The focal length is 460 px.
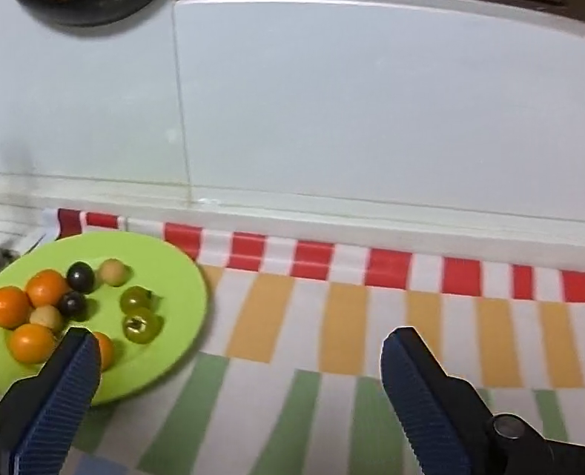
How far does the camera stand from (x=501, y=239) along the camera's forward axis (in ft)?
1.368

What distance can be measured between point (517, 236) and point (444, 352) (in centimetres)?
14.8

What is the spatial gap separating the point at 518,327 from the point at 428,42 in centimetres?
26.1

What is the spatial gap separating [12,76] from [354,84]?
0.356 m

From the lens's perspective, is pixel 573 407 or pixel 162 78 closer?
pixel 573 407

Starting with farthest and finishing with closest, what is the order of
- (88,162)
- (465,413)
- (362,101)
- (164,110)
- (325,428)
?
(88,162), (164,110), (362,101), (325,428), (465,413)

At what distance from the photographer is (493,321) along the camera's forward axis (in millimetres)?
385

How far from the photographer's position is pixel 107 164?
0.452 m

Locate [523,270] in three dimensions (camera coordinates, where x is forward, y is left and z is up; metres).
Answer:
(0.421, -0.235, -0.036)

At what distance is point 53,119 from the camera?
1.400 feet

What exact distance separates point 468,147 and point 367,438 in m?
0.260

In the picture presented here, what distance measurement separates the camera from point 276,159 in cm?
42.2

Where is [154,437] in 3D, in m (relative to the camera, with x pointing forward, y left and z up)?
(0.285, 0.092, -0.140)

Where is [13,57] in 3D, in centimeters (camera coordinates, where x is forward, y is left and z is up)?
(38.8, 29.0, 18.8)

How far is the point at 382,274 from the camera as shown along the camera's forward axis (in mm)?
431

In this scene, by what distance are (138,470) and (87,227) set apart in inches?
11.59

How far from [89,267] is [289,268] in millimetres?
190

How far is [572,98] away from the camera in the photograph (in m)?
0.342

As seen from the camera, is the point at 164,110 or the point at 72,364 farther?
the point at 164,110

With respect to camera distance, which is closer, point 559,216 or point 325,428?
point 325,428

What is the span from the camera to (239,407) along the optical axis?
313mm

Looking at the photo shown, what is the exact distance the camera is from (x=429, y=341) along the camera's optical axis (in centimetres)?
36.7

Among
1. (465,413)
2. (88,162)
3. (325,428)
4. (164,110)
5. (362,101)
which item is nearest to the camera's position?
(465,413)
